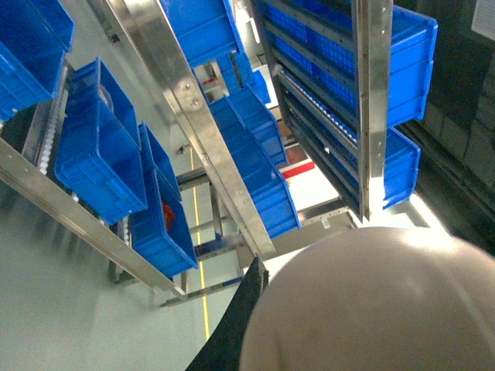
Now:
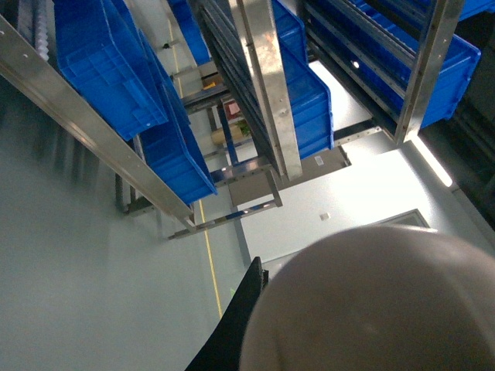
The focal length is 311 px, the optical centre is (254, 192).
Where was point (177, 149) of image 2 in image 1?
[157, 230]
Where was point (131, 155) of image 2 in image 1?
[112, 238]
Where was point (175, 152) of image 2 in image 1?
[155, 233]
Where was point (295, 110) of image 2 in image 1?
[257, 199]
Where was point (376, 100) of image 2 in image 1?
[344, 182]
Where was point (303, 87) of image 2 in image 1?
[264, 179]
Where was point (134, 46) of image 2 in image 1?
[128, 143]
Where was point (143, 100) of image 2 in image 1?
[123, 193]
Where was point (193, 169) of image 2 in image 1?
[172, 247]
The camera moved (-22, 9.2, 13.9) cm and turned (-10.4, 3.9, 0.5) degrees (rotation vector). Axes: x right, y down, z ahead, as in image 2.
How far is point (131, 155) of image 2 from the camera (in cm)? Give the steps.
Match in image 1: (112, 238)
Lens distortion: small
Without the rotation = (112, 238) rotated by (10.4, -3.9, -0.5) degrees = (87, 183)
Shift in x = 87 - 131 = -44 px
Pixels from centre = 87 - 254 = -167 px
Depth = (focal length * move right - pixels from centre * move ahead) / shift = (311 * (-22) - (-167) * 13.9) / (-44) = (-6842 - (-2321.3)) / (-44) = -4520.7 / (-44) = 102.7 cm
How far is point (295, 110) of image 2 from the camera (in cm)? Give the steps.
Match in image 1: (257, 199)
Lens distortion: small
Without the rotation = (257, 199) rotated by (10.4, -3.9, -0.5) degrees = (235, 142)
Shift in x = 235 - 295 = -60 px
Pixels from centre = 235 - 254 = -19 px
Depth = (focal length * move right - pixels from centre * move ahead) / shift = (311 * (-22) - (-19) * 13.9) / (-60) = (-6842 - (-264.1)) / (-60) = -6577.9 / (-60) = 109.6 cm
